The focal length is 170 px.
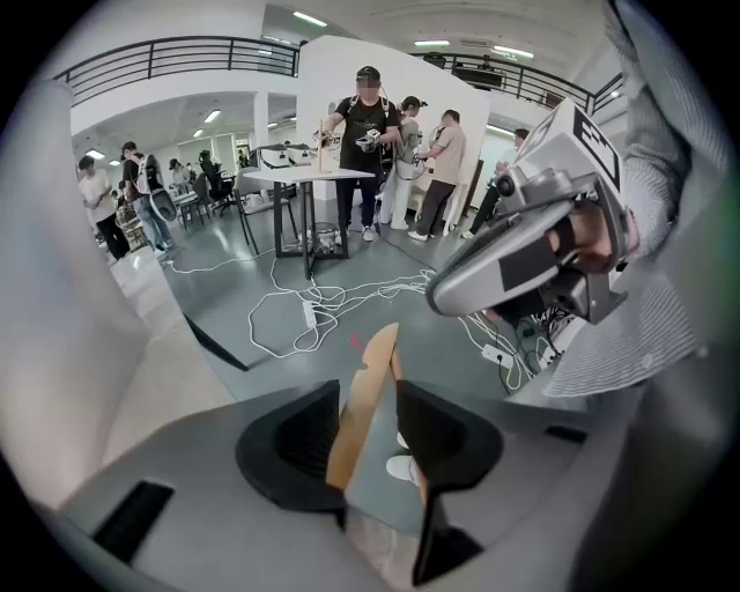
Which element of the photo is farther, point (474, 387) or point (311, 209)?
point (311, 209)

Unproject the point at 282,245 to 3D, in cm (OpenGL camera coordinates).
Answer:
(-92.8, 53.4, -175.3)

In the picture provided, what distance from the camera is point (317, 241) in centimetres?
167.2

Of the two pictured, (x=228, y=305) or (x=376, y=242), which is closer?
(x=228, y=305)

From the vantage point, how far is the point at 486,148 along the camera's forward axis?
314.0 cm

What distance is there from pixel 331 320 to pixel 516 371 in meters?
1.30

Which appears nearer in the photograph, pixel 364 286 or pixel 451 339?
pixel 451 339

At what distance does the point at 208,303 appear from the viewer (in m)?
1.08

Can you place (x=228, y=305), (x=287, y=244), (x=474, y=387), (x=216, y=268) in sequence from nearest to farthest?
1. (x=474, y=387)
2. (x=228, y=305)
3. (x=216, y=268)
4. (x=287, y=244)

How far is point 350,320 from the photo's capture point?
3.723 feet

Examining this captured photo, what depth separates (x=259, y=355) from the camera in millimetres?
869

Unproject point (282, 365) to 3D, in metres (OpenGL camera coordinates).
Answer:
(-0.461, -0.386, -0.850)

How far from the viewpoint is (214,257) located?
151.8 centimetres

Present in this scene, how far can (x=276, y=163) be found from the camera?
8.745 feet

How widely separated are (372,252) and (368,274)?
402mm

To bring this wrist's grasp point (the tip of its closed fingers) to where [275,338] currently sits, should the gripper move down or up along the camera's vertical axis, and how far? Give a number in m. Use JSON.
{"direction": "down", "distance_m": 0.210}

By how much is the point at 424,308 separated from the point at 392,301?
10.06 inches

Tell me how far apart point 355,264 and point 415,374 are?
43.12 inches

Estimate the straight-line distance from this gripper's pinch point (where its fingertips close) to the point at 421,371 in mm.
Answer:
942

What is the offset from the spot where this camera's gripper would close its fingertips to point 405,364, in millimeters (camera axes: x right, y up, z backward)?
(204, -348, -835)

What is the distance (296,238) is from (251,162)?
103.47 inches

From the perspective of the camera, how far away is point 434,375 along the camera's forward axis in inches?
35.70

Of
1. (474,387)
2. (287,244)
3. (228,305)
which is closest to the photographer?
(474,387)

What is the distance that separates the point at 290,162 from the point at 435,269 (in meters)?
3.74

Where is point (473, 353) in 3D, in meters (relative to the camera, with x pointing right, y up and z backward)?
(0.701, -0.391, -1.027)

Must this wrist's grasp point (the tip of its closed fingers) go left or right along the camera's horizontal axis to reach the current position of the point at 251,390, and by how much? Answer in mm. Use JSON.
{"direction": "left", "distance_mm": 600}

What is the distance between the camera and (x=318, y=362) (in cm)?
89.6
